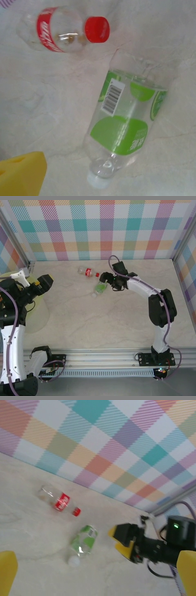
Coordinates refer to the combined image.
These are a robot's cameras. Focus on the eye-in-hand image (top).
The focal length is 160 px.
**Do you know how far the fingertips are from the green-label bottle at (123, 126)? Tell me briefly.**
6.1 cm away.

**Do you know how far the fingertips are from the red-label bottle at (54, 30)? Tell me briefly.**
18.4 cm away.

